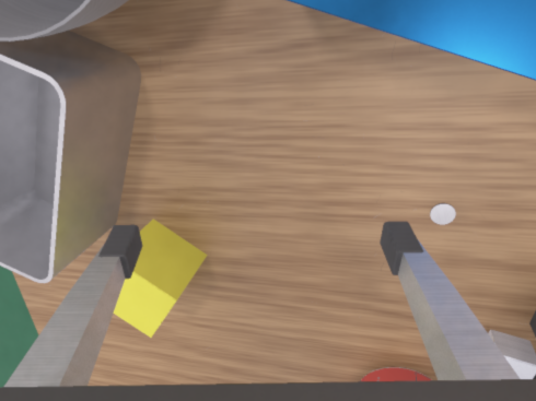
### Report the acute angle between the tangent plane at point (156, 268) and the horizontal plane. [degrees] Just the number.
90

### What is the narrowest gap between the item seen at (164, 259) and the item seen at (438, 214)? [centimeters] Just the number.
20.3

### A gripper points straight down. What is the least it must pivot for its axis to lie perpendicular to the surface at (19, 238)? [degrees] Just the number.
90

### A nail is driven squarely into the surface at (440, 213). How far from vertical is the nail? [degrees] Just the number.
0

